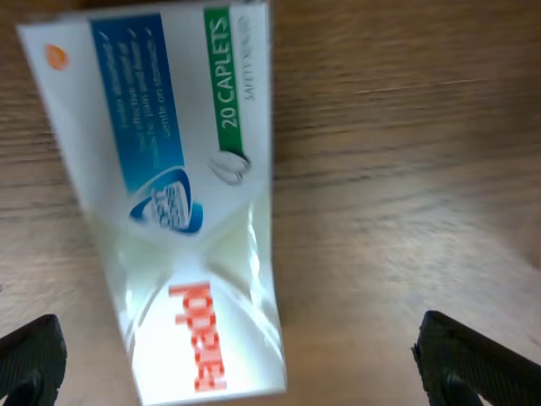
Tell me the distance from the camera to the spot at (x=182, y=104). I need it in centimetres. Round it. 8 cm.
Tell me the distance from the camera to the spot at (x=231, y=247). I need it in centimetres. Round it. 10 cm.
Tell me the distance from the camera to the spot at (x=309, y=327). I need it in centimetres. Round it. 15 cm.
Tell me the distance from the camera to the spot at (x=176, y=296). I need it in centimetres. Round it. 10 cm.
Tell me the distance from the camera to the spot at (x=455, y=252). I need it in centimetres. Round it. 15 cm.
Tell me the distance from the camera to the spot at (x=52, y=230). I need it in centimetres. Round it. 12 cm.
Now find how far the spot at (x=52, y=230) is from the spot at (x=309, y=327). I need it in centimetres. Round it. 11 cm.
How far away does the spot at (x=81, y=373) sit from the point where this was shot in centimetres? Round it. 15 cm.
